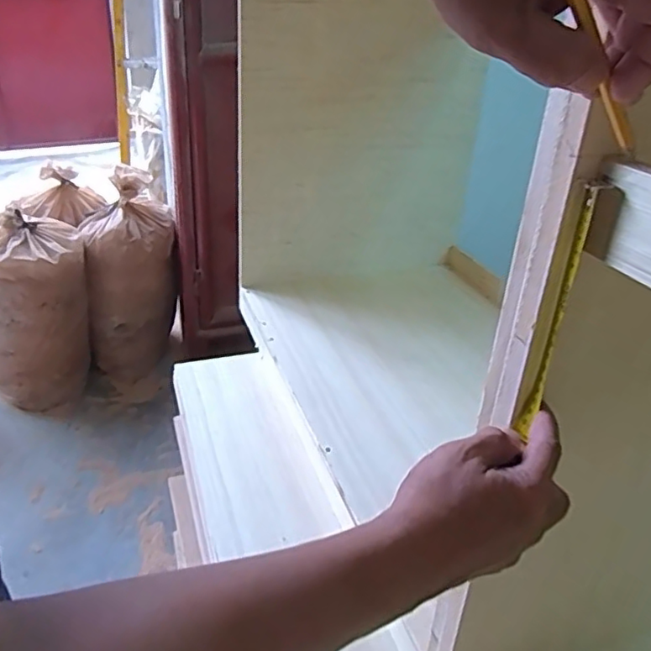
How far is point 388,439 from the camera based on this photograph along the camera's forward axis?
943mm

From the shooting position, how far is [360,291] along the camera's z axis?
136.8 centimetres

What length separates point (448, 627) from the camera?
632 millimetres

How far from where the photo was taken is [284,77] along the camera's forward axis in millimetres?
1134

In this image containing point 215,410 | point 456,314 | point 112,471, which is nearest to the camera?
point 215,410

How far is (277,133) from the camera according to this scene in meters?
1.19

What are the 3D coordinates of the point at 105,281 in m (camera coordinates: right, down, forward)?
(-0.646, -0.128, 1.622)

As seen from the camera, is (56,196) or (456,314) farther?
(56,196)

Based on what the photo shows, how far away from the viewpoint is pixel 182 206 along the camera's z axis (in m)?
1.64

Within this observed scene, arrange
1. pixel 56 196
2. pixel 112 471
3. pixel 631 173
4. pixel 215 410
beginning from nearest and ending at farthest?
1. pixel 631 173
2. pixel 215 410
3. pixel 112 471
4. pixel 56 196

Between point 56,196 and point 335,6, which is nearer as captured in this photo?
point 335,6

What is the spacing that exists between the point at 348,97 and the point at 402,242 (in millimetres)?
385

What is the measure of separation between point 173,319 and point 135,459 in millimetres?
582

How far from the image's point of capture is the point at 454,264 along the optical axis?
1456mm

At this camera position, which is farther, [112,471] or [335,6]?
[112,471]

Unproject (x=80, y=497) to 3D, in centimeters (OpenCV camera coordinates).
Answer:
(-59.6, 41.3, 138.3)

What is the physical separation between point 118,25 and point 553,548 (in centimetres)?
213.7

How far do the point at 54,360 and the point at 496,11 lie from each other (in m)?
1.59

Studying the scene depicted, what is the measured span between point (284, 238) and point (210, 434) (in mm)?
498

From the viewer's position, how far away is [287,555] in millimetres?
340

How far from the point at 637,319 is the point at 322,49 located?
75.6 cm

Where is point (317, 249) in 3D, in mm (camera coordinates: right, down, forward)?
(-24, -178, 1337)

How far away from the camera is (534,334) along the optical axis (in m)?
0.44
